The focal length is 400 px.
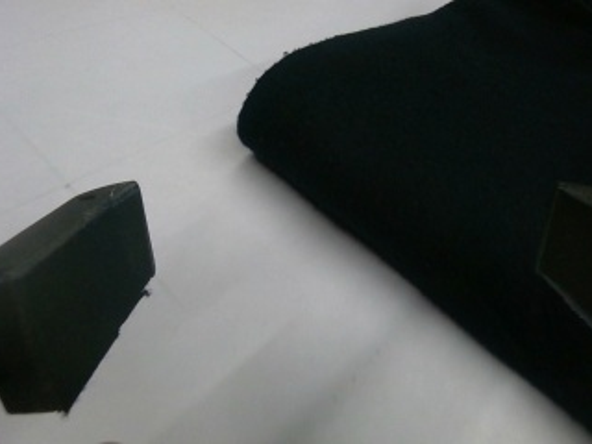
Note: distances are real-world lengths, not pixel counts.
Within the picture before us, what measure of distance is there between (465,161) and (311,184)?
67mm

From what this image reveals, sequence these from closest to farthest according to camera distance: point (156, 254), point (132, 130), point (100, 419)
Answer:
point (100, 419)
point (156, 254)
point (132, 130)

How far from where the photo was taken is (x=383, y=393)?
133mm

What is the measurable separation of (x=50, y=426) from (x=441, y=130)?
178 mm

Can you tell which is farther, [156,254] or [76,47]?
[76,47]

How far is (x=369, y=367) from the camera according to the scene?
0.137 metres

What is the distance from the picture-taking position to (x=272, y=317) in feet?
0.474

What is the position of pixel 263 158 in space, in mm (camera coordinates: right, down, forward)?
(-14, -29, 185)

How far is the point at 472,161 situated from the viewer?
170 millimetres

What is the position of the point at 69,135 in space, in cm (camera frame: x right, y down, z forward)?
(-10.1, -3.8, 18.6)

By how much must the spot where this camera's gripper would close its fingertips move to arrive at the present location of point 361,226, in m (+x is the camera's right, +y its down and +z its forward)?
(0.015, 0.006, 0.056)

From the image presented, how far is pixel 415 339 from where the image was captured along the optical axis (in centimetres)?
14.6

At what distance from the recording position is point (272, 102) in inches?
6.85

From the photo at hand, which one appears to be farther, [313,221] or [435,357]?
[313,221]

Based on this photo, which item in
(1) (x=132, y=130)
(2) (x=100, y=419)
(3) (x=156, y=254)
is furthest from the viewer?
(1) (x=132, y=130)

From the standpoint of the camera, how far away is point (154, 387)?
0.126 metres

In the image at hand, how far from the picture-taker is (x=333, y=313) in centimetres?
14.9

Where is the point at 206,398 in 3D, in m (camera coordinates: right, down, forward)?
(-0.027, 0.055, 0.126)

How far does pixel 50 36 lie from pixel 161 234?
0.153 metres

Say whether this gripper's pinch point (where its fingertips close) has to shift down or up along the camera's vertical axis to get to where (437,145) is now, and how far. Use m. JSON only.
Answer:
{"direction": "up", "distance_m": 0.029}

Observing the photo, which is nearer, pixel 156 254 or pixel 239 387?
pixel 239 387

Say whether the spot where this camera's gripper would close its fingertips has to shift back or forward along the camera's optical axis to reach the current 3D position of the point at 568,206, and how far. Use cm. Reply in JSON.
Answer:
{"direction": "back", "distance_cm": 3.0}

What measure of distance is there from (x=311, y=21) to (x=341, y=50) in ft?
0.378

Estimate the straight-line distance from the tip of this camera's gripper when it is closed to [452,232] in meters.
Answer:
0.061

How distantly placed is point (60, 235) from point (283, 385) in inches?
3.50

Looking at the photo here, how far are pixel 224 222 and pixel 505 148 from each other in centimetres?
13.2

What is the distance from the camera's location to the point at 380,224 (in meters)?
0.158
